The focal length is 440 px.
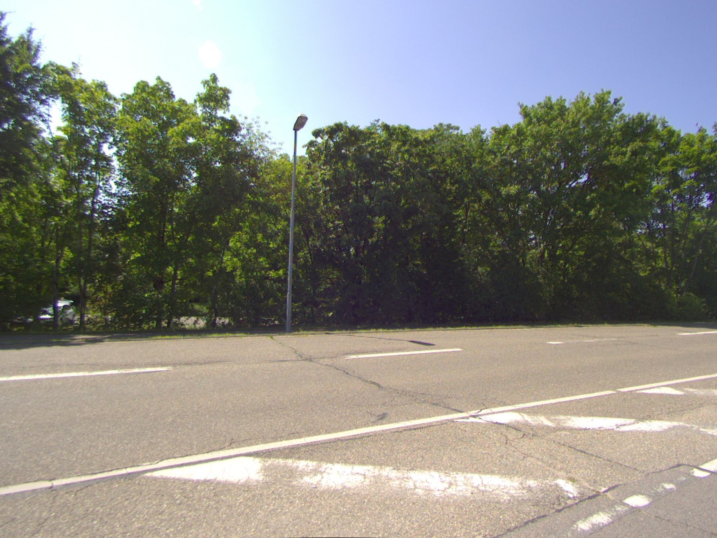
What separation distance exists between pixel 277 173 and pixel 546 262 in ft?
46.4

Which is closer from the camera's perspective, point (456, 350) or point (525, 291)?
point (456, 350)

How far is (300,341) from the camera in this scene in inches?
381

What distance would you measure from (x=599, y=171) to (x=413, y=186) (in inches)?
370

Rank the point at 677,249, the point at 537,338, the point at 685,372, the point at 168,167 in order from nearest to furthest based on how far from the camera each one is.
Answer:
the point at 685,372 → the point at 537,338 → the point at 168,167 → the point at 677,249

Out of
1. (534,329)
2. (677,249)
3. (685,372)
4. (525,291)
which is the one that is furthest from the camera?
(677,249)

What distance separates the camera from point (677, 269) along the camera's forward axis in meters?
28.4

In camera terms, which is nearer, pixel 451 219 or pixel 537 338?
pixel 537 338

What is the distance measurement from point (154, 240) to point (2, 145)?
6043mm

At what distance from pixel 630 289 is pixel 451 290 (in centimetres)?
1170

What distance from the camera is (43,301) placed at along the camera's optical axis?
16.5 meters

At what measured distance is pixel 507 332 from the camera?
12.3m

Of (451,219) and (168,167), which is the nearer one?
(168,167)

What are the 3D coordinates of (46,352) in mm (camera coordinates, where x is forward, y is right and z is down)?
(7605, -5584, 1427)

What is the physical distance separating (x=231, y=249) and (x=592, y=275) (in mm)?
19334

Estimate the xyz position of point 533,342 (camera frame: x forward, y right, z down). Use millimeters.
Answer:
(10532, 4073, 1656)

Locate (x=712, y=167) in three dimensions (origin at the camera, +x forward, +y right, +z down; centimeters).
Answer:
(2476, 1897, -522)

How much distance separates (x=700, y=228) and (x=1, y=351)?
33.9 meters

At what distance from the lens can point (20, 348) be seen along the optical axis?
8.07 m

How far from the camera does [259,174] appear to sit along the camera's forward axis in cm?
1833

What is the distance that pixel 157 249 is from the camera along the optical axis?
1671cm

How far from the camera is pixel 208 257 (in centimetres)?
2147

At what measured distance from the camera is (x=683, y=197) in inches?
1033
